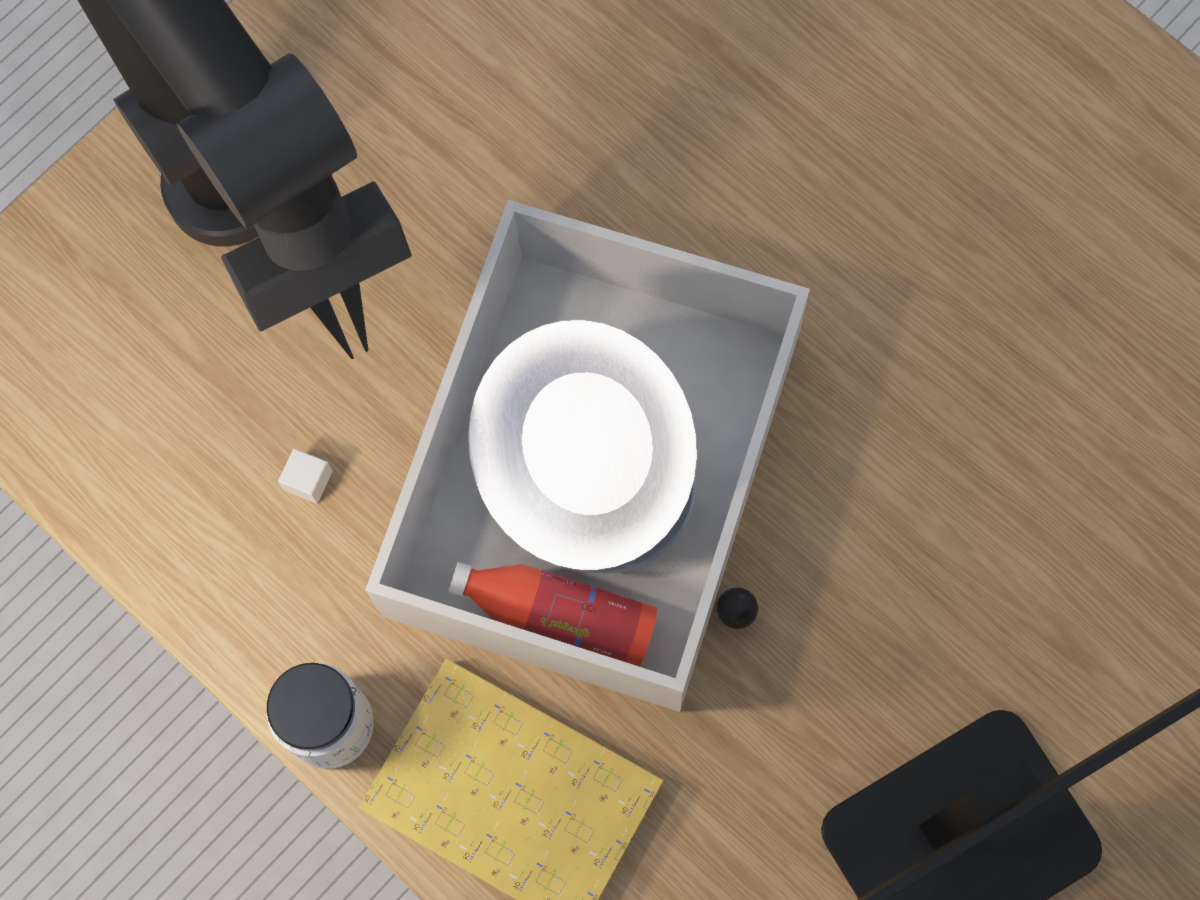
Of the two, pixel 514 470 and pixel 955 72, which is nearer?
pixel 514 470

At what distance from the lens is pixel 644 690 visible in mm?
1782

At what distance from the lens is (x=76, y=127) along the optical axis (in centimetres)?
298.6

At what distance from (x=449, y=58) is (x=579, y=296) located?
0.30m

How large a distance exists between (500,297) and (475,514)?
0.22 meters

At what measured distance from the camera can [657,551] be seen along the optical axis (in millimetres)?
1833

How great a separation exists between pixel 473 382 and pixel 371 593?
264 mm

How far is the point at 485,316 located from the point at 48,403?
1.481 feet

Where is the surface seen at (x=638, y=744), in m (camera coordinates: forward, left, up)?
(1.829, -0.036, -0.277)

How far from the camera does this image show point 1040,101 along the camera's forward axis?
200.5cm

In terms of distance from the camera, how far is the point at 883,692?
1838mm

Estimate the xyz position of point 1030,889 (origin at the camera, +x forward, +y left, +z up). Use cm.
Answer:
(177.5, -39.3, -40.2)

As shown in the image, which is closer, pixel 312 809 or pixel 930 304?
pixel 930 304

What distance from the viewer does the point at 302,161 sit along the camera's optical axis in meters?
1.48

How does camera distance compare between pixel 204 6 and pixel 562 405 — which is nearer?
pixel 204 6

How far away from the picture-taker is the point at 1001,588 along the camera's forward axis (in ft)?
6.12

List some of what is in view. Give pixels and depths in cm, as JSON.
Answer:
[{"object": "bottle", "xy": [560, 609], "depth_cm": 178.5}, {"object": "block", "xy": [305, 476], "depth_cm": 187.1}]

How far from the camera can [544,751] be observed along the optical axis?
1.80 m
